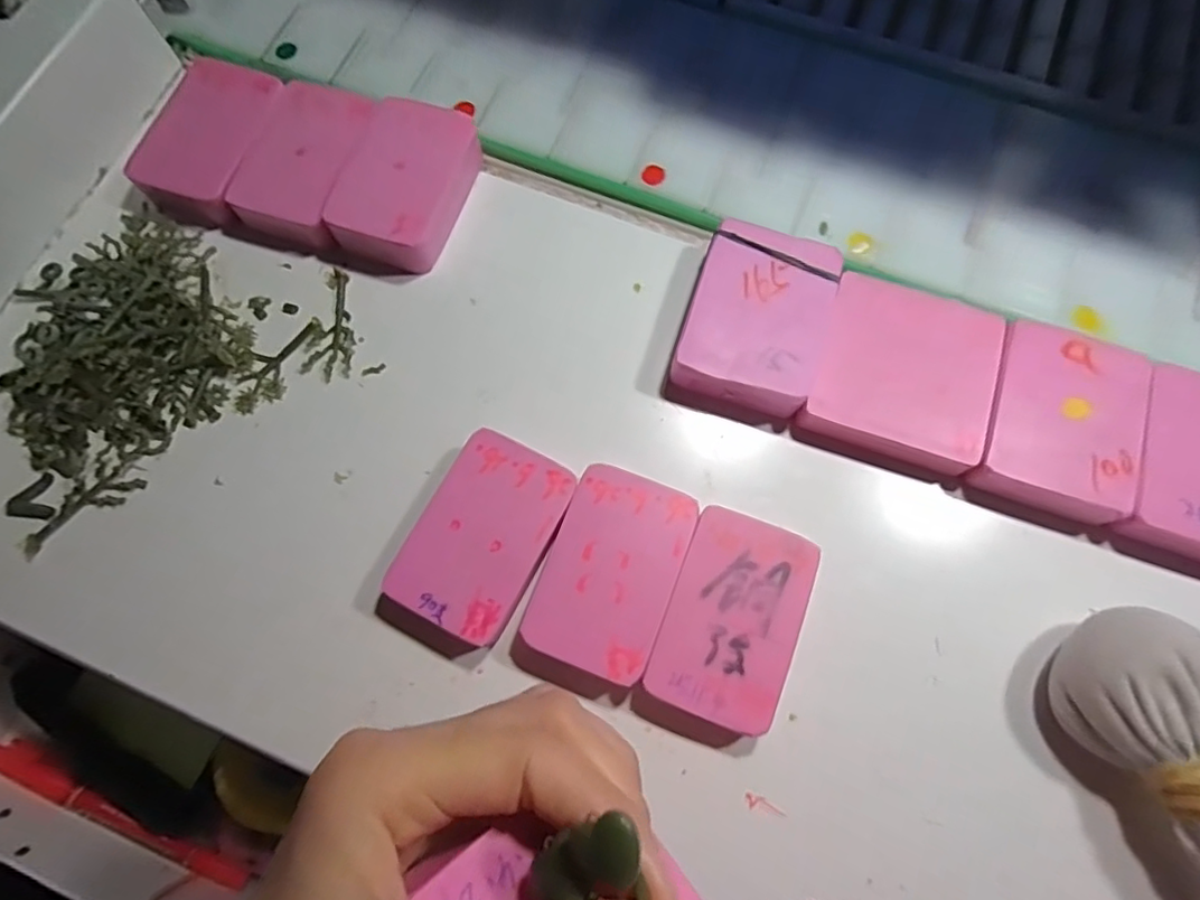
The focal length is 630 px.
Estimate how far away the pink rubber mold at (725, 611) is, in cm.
23.0
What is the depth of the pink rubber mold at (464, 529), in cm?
23.7
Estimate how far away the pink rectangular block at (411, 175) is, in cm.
27.8
